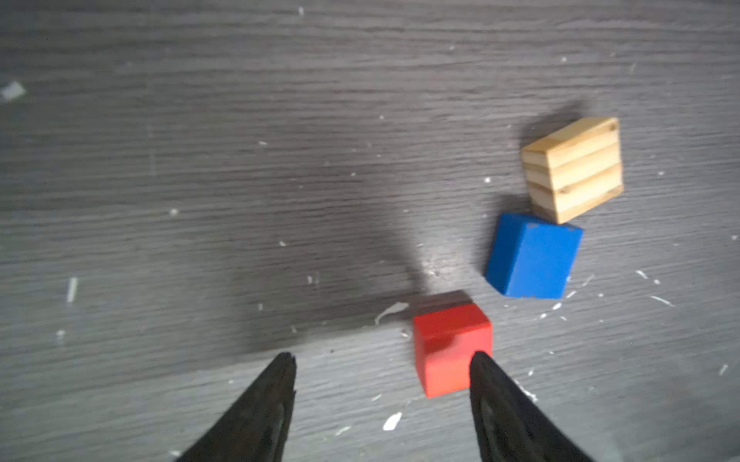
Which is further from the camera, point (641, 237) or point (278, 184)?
point (641, 237)

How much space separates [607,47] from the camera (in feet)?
0.333

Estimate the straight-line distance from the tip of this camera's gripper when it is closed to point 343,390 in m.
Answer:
0.038

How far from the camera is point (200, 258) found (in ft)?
0.302

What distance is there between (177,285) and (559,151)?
0.473 ft

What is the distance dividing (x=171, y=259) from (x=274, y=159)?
49 mm

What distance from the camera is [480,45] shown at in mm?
92

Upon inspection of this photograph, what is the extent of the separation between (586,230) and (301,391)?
0.149 metres

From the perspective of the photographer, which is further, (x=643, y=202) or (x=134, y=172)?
(x=643, y=202)

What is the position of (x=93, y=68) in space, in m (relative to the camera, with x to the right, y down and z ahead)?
(-0.081, -0.040, 0.073)

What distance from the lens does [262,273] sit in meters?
0.098

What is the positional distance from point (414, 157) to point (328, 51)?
1.72 inches

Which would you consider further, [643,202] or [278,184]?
[643,202]

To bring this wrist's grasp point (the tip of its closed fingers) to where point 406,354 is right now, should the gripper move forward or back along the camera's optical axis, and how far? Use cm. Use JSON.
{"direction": "forward", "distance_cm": 2.7}

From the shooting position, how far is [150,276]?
0.090m

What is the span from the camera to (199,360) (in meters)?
0.102

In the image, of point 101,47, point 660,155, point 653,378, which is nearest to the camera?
point 101,47

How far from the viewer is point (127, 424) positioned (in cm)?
10.3

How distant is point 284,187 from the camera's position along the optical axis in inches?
3.60

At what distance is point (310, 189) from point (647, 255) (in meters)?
0.173

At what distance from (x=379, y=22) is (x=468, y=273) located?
0.320ft

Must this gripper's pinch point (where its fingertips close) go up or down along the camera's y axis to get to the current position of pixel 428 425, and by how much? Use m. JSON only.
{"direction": "down", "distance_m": 0.050}

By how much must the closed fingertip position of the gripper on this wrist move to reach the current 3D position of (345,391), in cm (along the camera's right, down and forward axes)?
(-1.5, 2.3, 2.6)

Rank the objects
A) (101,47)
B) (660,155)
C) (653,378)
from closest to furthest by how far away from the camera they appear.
(101,47)
(660,155)
(653,378)

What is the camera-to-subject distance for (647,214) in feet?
0.419

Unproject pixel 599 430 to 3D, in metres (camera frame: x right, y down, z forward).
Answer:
(0.142, 0.127, 0.167)

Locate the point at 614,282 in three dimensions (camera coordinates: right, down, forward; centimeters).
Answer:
(12.3, 3.0, 13.5)
